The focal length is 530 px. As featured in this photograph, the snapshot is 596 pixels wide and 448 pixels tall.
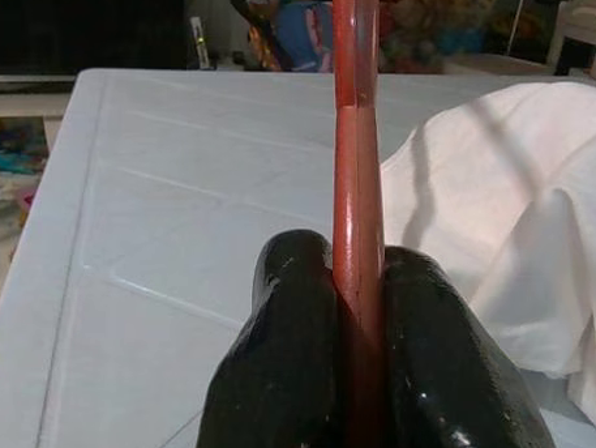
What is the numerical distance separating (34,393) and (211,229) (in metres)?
0.149

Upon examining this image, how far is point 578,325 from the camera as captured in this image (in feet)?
0.618

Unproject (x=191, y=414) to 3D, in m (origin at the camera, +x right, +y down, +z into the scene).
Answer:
(-0.042, 0.074, 0.206)

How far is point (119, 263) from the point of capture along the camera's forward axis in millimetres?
295

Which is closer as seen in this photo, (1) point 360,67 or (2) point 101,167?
(1) point 360,67

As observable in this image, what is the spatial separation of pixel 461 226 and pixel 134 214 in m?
0.213

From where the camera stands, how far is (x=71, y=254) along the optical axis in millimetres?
299

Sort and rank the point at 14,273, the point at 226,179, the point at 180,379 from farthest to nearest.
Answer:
the point at 226,179 > the point at 14,273 > the point at 180,379

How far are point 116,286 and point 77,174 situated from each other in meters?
0.153

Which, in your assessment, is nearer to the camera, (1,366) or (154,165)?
(1,366)

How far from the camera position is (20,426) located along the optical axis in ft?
0.647

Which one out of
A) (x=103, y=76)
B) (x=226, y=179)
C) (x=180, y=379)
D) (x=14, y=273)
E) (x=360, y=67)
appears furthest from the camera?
(x=103, y=76)

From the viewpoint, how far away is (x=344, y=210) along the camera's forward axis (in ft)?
0.269

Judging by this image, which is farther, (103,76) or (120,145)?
(103,76)

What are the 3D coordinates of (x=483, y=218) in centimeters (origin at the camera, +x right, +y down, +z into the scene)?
(7.9, -0.2, 22.2)

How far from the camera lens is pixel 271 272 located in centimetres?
8.1

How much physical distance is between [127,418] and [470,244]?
6.00 inches

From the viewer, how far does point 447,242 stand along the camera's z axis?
22.3 centimetres

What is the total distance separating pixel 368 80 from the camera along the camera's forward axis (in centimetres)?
9.3

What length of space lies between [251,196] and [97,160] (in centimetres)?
13.2

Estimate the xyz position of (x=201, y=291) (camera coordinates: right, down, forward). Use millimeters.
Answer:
(-50, 35, 276)

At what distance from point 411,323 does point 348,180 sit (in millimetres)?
27

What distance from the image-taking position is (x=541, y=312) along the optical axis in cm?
18.9
